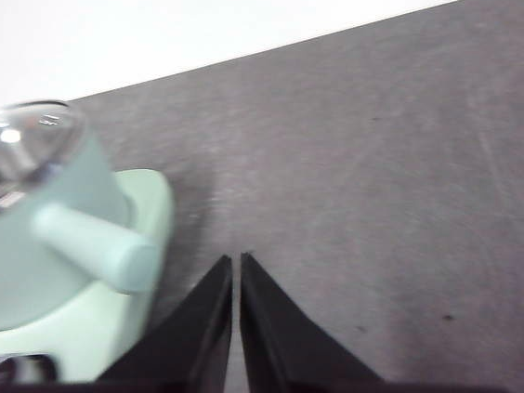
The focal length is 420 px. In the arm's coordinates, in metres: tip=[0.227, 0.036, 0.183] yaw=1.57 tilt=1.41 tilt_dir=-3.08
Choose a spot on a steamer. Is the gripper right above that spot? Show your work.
Steamer: pixel (14, 244)
Going straight down, the gripper lands: below the picture
Offset right in the picture ≈ -0.149 m
Offset up in the picture ≈ 0.101 m
Picture right, in the arm's axes = (cos(yaw), sin(yaw)) = (cos(1.57), sin(1.57)) = (0.001, 1.000)
Picture up, in the arm's axes = (-sin(yaw), cos(yaw)) = (-1.000, 0.001)
Move = offset right × picture right + offset up × picture up = -0.149 × (0.001, 1.000) + 0.101 × (-1.000, 0.001) = (-0.101, -0.149) m
New position = tip + move = (0.227, 0.036) + (-0.101, -0.149) = (0.126, -0.113) m
Distance to move = √((-0.101)² + (-0.149)²) = 0.180 m
Lined up (within 0.02 m)? 0.180 ≥ 0.02, so no
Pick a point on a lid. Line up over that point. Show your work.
Lid: pixel (5, 152)
Going straight down, the gripper lands: below the picture
Offset right in the picture ≈ -0.166 m
Offset up in the picture ≈ 0.165 m
Picture right, in the arm's axes = (cos(yaw), sin(yaw)) = (cos(1.57), sin(1.57)) = (0.001, 1.000)
Picture up, in the arm's axes = (-sin(yaw), cos(yaw)) = (-1.000, 0.001)
Move = offset right × picture right + offset up × picture up = -0.166 × (0.001, 1.000) + 0.165 × (-1.000, 0.001) = (-0.165, -0.166) m
New position = tip + move = (0.227, 0.036) + (-0.165, -0.166) = (0.062, -0.130) m
Distance to move = √((-0.165)² + (-0.166)²) = 0.234 m
Already lined up (within 0.02 m)? 0.234 ≥ 0.02, so no
